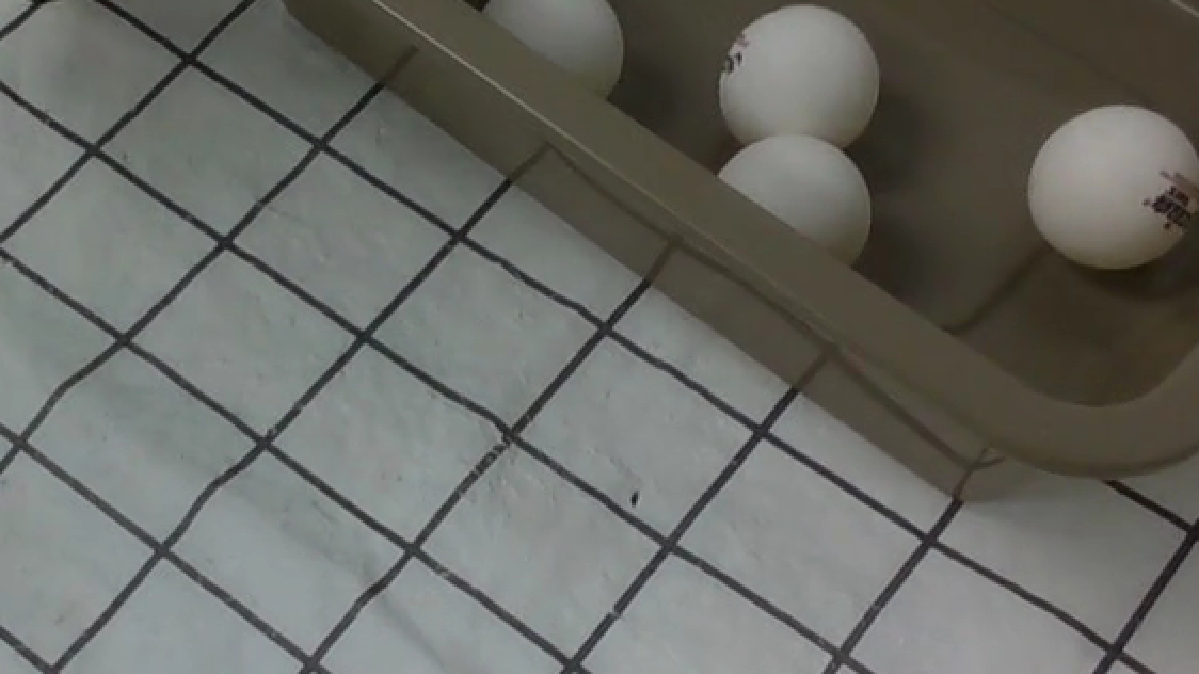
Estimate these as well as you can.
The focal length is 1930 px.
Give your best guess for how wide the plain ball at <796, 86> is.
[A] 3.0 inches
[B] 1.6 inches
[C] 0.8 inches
B
